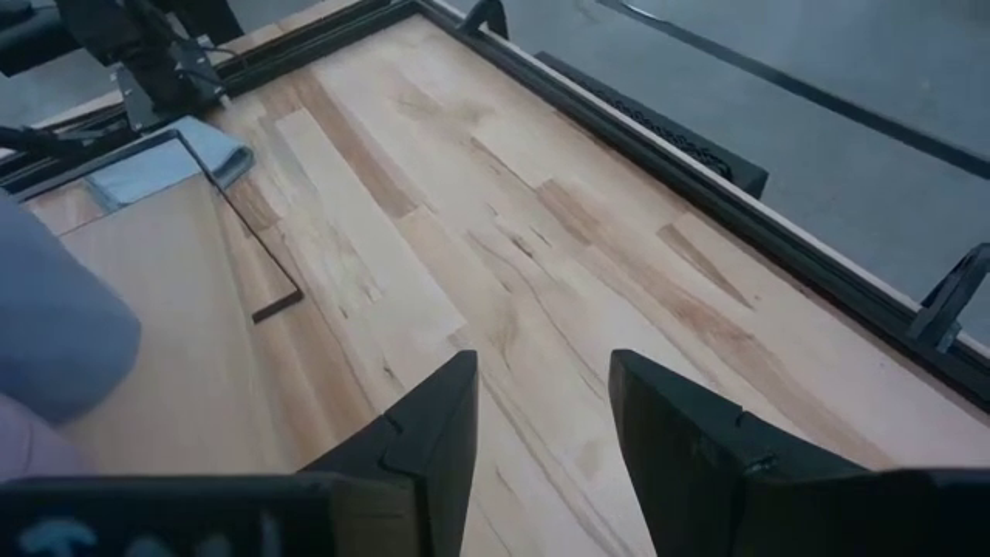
The left-right offset of the black frame rail @ (956, 362) with respect to the end effector is 28.4 cm right.
The black frame rail @ (956, 362) lies ahead of the gripper tips, along the gripper axis, by 18.5 cm.
